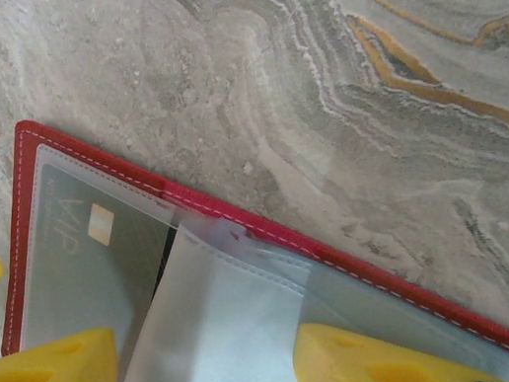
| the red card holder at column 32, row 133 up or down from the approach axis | up |
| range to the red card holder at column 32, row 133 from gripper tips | 9.0 cm |
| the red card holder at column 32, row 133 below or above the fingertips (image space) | above |
